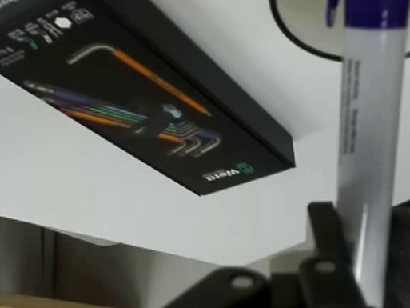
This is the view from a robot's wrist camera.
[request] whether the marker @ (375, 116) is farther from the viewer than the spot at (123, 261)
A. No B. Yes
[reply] A
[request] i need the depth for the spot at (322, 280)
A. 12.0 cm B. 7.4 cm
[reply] A
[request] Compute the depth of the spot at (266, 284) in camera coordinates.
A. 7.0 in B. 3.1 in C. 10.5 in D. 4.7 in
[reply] D
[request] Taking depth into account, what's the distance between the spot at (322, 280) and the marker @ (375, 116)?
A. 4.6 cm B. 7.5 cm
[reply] A
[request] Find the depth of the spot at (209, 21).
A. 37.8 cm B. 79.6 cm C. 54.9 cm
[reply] A
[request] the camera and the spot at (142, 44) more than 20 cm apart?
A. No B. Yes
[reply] B
